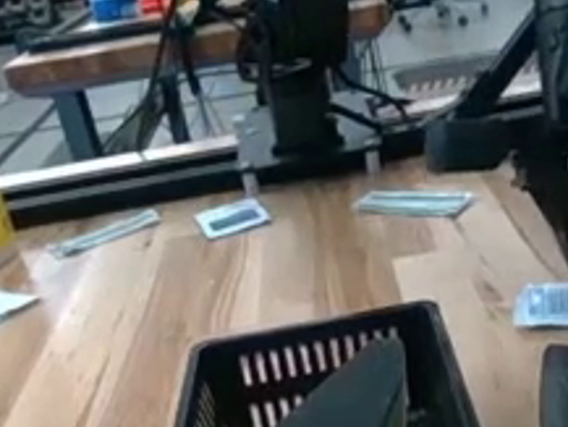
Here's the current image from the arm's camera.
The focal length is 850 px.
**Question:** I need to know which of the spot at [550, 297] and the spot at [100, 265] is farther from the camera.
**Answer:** the spot at [100, 265]

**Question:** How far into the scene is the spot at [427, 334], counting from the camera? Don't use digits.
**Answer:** three hundred sixty-seven millimetres

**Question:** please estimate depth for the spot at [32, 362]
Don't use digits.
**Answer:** five hundred thirty-six millimetres

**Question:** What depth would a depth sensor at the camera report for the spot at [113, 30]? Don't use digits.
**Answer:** one thousand two hundred seventy-eight millimetres

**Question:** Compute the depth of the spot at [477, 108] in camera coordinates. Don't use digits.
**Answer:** seven hundred fifteen millimetres

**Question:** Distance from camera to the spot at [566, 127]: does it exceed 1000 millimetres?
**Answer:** no

